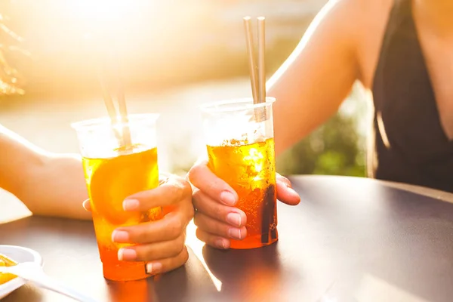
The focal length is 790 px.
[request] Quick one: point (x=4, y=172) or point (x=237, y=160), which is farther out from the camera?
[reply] point (x=4, y=172)
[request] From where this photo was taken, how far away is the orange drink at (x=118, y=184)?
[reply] 684 millimeters
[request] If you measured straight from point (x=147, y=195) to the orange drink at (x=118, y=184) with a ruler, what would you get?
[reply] 27 millimeters
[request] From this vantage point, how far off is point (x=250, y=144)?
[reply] 725 millimeters
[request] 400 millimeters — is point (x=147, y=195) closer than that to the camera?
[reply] no
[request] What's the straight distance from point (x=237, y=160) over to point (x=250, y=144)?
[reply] 19 millimeters
